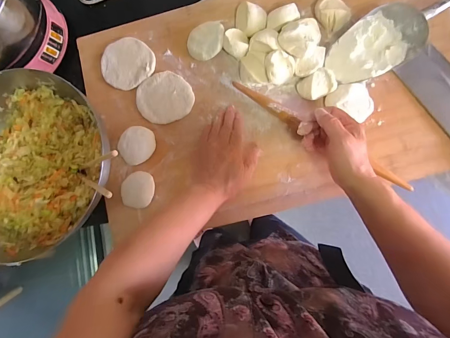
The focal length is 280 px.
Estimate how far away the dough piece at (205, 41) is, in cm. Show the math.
Endpoints: (206, 22), (206, 60)
Actual span ≈ 6.8 cm
Span in pixels = 60 - 22 = 38 px
Depth = focal length × actual span / span in pixels = 280 × 6.8 / 38 = 50.1 cm
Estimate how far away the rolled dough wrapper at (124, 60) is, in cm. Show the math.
Endpoints: (100, 63), (156, 63)
Actual span ≈ 10.2 cm
Span in pixels = 156 - 100 = 56 px
Depth = focal length × actual span / span in pixels = 280 × 10.2 / 56 = 51.0 cm
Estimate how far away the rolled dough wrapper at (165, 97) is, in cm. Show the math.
Endpoints: (135, 98), (195, 98)
Actual span ≈ 10.6 cm
Span in pixels = 195 - 135 = 60 px
Depth = focal length × actual span / span in pixels = 280 × 10.6 / 60 = 49.5 cm
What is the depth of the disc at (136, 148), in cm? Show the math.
Endpoints: (136, 125), (136, 165)
Actual span ≈ 6.9 cm
Span in pixels = 165 - 125 = 40 px
Depth = focal length × actual span / span in pixels = 280 × 6.9 / 40 = 48.3 cm
